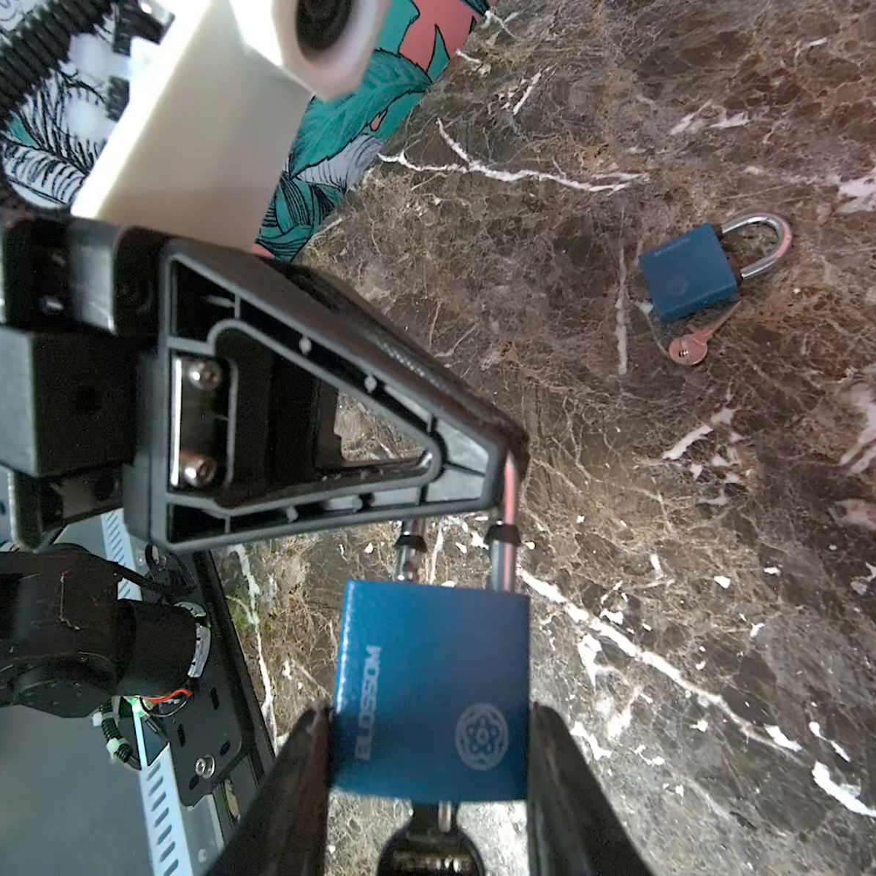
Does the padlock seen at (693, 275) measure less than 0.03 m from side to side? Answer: no
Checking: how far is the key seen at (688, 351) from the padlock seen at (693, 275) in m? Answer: 0.039 m
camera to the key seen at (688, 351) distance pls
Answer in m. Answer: 0.269 m
